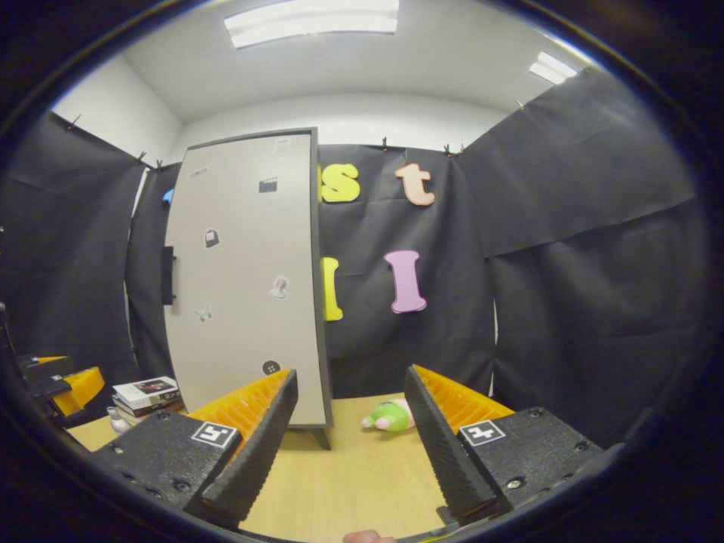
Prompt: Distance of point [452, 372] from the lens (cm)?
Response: About 101.6 cm from the camera.

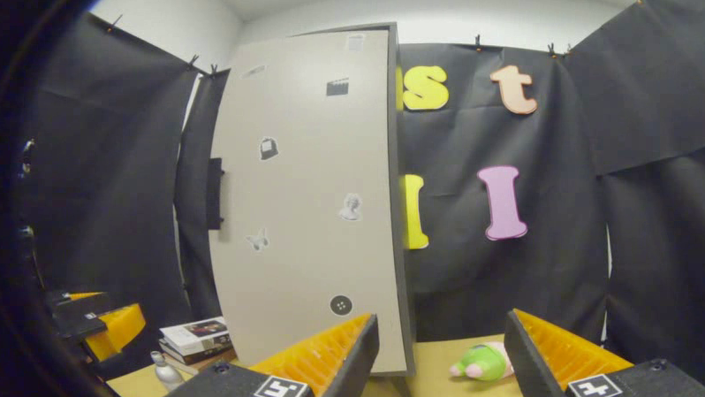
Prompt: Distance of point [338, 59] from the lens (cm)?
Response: About 55.0 cm from the camera.

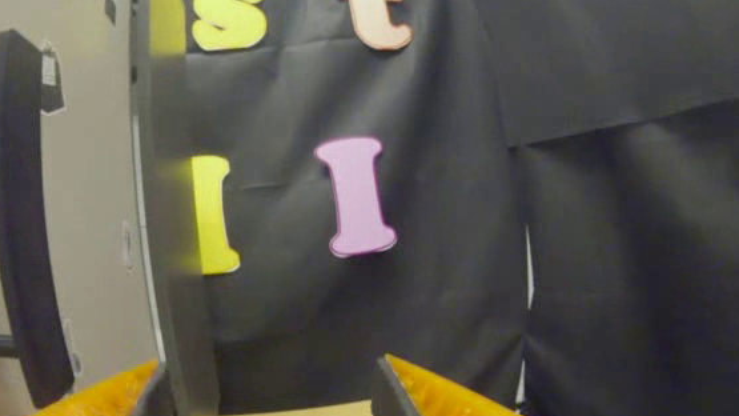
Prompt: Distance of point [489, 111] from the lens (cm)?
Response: About 107.5 cm from the camera.

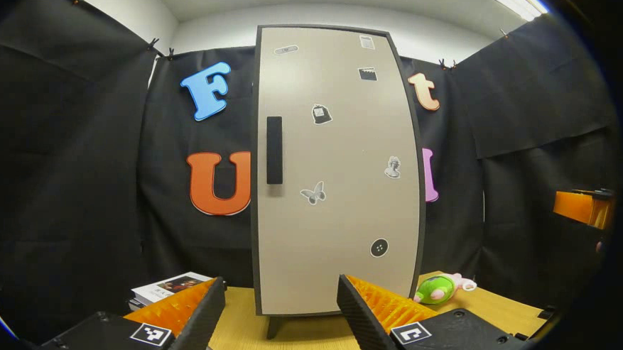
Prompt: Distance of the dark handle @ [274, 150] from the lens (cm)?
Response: About 45.1 cm from the camera.

